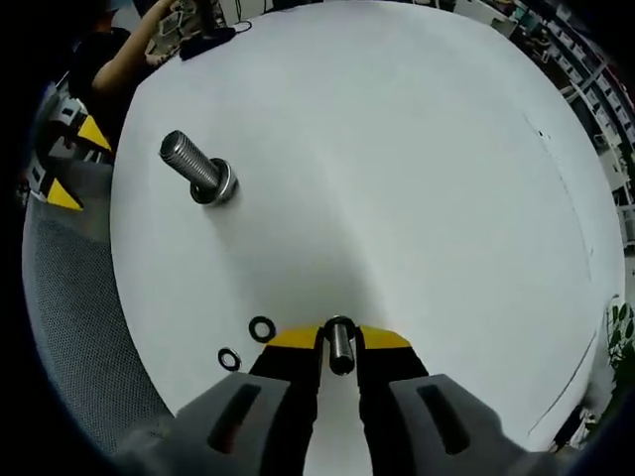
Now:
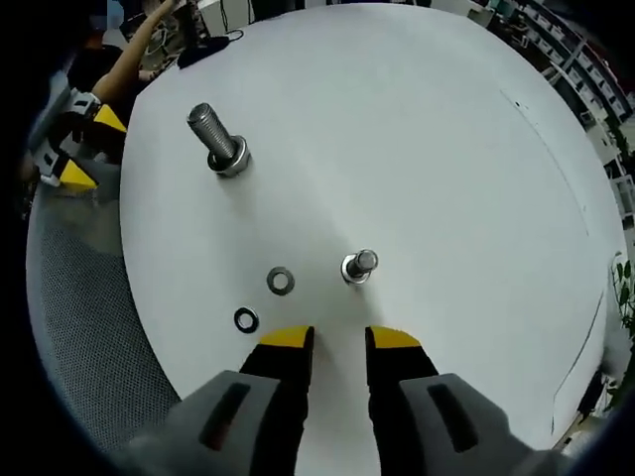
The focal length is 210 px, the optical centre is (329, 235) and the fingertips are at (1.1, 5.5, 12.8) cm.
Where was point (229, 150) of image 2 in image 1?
[213, 179]
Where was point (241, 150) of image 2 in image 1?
[226, 179]
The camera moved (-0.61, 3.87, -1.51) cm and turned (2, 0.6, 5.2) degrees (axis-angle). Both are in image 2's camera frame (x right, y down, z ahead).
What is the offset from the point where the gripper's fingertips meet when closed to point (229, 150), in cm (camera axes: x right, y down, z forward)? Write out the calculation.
Same point in image 1: (213, 179)
Lens distortion: too large to triangulate
Depth ≈ 13.8 cm
Right of the camera ≈ -7.7 cm
Down from the camera ≈ -6.6 cm
Offset = (right, down, depth) − fingertips = (-7.7, -6.6, 13.8) − (1.1, 5.5, 12.8) = (-8.8, -12.1, 1.0) cm
If I closed now, would that point be between the fingertips? no
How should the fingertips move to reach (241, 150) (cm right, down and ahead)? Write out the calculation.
Same point in image 1: (226, 179)
Lens distortion: too large to triangulate
Depth ≈ 14.6 cm
Right of the camera ≈ -7.0 cm
Down from the camera ≈ -6.8 cm
Offset = (right, down, depth) − fingertips = (-7.0, -6.8, 14.6) − (1.1, 5.5, 12.8) = (-8.1, -12.3, 1.8) cm
If I closed now, would that point be between the fingertips? no
